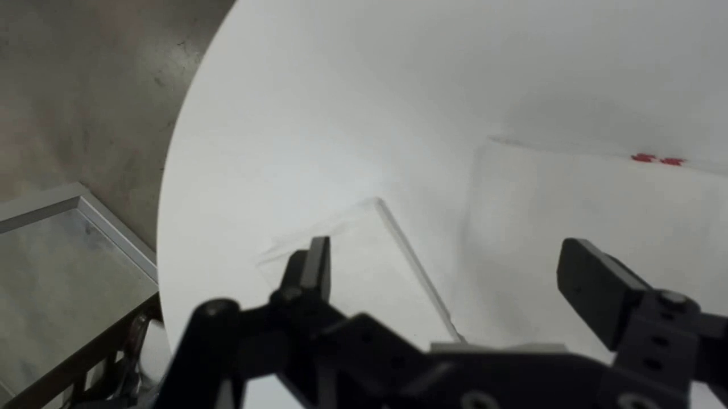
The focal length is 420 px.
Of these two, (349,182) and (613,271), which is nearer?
(613,271)

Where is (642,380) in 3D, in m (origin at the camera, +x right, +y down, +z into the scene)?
(0.051, 0.033, 0.078)

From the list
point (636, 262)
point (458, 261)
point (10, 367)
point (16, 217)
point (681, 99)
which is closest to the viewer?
point (681, 99)

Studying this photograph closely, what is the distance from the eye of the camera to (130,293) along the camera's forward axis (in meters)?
1.563

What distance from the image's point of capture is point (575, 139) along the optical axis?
274 mm

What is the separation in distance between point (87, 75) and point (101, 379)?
3.764 feet

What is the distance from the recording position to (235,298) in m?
0.440

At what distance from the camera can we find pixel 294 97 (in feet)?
1.108

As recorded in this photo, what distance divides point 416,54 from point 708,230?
8.67 inches

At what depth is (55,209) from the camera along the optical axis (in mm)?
1385

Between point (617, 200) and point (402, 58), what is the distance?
0.174 meters

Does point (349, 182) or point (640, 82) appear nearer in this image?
point (640, 82)

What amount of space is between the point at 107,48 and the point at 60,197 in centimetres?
52.9

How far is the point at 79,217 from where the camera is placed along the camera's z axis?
4.957 ft

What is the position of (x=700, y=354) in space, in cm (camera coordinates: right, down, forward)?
(9.2, 4.1, 11.5)

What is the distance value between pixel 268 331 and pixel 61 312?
2113 millimetres

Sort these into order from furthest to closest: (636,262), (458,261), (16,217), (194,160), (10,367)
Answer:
(10,367)
(16,217)
(194,160)
(458,261)
(636,262)

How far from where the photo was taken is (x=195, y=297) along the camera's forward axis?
1.519ft

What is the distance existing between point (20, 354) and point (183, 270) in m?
2.237

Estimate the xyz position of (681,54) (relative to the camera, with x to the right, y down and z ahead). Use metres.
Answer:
(0.180, -0.087, 0.239)

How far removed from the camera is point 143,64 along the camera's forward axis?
1.374 meters

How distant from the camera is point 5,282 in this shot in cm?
183.4

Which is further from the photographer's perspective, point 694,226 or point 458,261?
point 458,261
